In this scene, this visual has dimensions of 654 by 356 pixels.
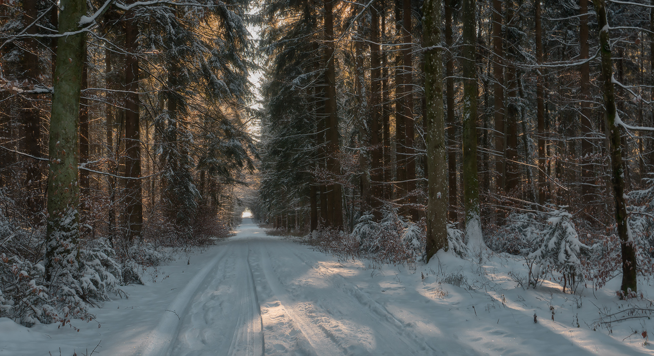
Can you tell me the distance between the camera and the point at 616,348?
11.3 feet

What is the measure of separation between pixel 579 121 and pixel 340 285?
14.3 m

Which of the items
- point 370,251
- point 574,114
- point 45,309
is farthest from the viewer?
point 574,114

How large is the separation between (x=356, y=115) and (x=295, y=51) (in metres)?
6.94

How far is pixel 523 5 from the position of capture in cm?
1345

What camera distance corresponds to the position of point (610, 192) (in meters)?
8.84

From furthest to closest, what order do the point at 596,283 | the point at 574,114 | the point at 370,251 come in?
1. the point at 574,114
2. the point at 370,251
3. the point at 596,283

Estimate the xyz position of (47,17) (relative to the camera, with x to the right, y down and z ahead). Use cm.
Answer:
(-863, -496, 980)

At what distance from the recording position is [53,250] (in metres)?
5.19

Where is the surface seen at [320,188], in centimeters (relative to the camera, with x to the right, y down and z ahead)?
(-47, 70, 2172)

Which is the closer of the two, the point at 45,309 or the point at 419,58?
the point at 45,309

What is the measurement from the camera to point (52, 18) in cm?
934

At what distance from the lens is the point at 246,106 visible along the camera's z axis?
23.5 meters

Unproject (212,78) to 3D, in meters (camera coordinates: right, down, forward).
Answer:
(-5.35, -4.65, 14.87)

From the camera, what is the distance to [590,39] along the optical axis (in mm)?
16047

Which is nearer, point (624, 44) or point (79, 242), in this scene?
point (79, 242)

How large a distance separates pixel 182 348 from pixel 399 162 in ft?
43.9

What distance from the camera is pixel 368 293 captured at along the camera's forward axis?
6199 mm

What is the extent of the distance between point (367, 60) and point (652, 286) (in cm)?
1477

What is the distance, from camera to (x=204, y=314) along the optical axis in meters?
5.26

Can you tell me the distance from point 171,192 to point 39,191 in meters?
8.30

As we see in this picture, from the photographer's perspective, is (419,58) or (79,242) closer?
(79,242)

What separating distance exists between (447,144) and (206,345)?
17952 mm
